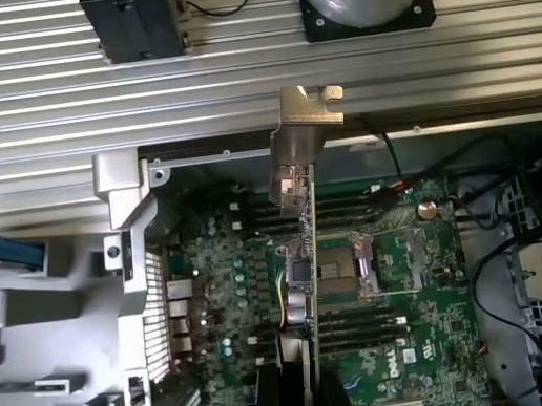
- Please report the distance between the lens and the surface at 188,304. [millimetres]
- 401 mm
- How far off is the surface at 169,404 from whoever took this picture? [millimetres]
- 306 mm
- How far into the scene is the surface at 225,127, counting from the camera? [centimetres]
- 48.1 cm
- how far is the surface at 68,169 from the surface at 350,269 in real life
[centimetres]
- 33.7 cm
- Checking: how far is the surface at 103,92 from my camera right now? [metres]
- 0.491 m
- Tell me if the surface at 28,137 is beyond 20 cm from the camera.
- Yes
